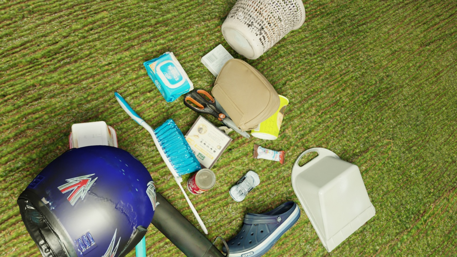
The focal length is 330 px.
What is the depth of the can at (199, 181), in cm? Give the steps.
Edges: (189, 191), (213, 172)
Actual size parallel to the image plane: about 8.0 cm
Size in pixels = sqrt((213 - 189)^2 + (191 - 172)^2) = 31 px
Depth = focal length * actual size / size in pixels = 330 * 8.0 / 31 = 85.2 cm
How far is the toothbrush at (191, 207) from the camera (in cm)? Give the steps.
Edges: (177, 178), (206, 234)
Actual size parallel to the image plane: about 17.3 cm
Size in pixels = sqrt((206 - 177)^2 + (234 - 178)^2) = 63 px
Depth = focal length * actual size / size in pixels = 330 * 17.3 / 63 = 90.6 cm
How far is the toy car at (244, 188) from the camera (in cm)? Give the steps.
Edges: (232, 198), (257, 173)
Actual size parallel to the image plane: about 10.0 cm
Size in pixels = sqrt((257 - 232)^2 + (198 - 173)^2) = 35 px
Depth = focal length * actual size / size in pixels = 330 * 10.0 / 35 = 94.3 cm
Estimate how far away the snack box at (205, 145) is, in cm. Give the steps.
Edges: (226, 134), (202, 168)
Actual size parallel to the image plane: about 11.6 cm
Size in pixels = sqrt((226 - 202)^2 + (168 - 134)^2) = 42 px
Depth = focal length * actual size / size in pixels = 330 * 11.6 / 42 = 91.1 cm
